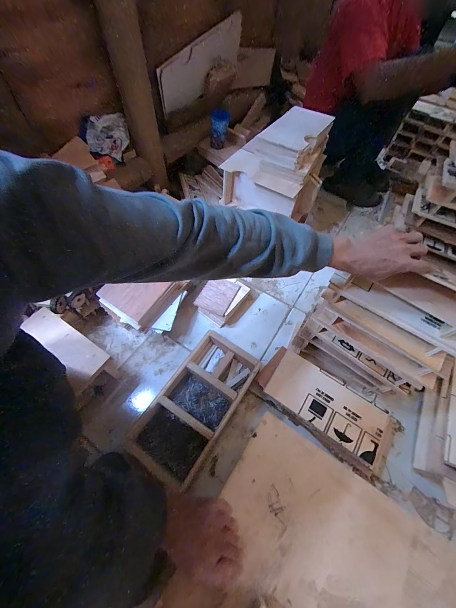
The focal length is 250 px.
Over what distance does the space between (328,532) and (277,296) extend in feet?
1.88

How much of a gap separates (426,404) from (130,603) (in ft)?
2.33

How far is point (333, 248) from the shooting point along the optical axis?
1.223 feet

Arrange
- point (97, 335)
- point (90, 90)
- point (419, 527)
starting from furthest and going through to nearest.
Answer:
point (97, 335), point (90, 90), point (419, 527)

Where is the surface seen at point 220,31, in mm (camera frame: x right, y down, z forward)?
(-21, -721, 654)

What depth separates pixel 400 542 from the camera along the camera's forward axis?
0.40m

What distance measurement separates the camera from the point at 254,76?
1001 mm

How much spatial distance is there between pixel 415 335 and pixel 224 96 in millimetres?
1144

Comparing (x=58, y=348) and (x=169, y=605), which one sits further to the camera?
(x=58, y=348)

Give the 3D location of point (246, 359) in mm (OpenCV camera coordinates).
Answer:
(48, 142, 636)

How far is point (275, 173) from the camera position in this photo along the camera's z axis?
2.266 ft

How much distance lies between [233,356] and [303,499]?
0.33 m

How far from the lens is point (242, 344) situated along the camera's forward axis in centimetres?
71.5

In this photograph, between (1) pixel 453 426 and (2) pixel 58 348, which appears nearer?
(2) pixel 58 348

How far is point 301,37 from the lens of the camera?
87.5 centimetres

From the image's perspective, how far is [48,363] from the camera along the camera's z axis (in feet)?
1.31

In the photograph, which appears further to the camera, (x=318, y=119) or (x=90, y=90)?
(x=318, y=119)

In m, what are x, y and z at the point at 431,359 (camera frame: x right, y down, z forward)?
(0.380, 0.104, 0.461)

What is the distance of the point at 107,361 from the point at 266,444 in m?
0.37

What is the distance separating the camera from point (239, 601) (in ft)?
1.17

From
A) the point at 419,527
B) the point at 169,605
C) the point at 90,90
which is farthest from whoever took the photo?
the point at 90,90

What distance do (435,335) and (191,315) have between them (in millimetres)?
579

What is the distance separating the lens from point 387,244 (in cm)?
36.6
